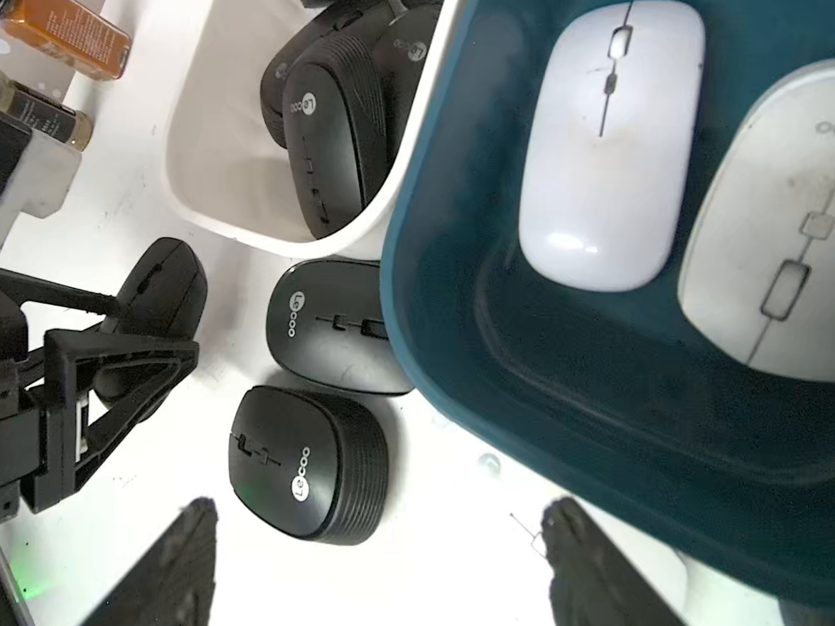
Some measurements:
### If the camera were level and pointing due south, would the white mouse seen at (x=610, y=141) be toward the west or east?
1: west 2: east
1

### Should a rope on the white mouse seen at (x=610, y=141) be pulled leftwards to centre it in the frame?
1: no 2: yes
2

